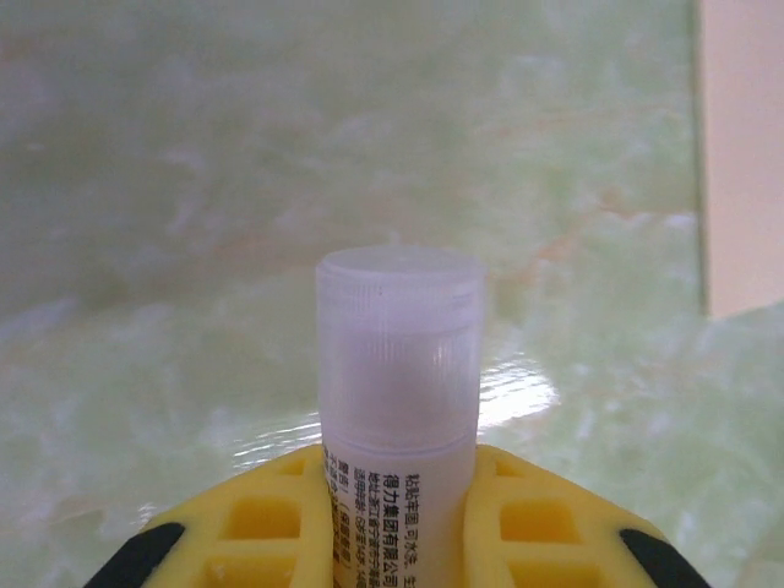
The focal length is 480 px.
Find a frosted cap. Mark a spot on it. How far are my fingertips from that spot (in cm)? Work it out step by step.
Where the fingertips would meet: at (397, 444), depth ≈ 9.5 cm
Frosted cap: at (401, 309), depth ≈ 6.1 cm
Ahead = object depth - fingertip depth = 6.1 - 9.5 = -3.4 cm
Right of the fingertips ≈ 0.0 cm
Down from the fingertips ≈ -2.8 cm
Total distance = sqrt(ahead^2 + right^2 + down^2) = sqrt((-3.4)^2 + 0.0^2 + (-2.8)^2) = 4.4 cm
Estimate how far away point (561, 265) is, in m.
0.184
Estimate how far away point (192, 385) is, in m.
0.150
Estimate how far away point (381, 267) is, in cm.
6.4
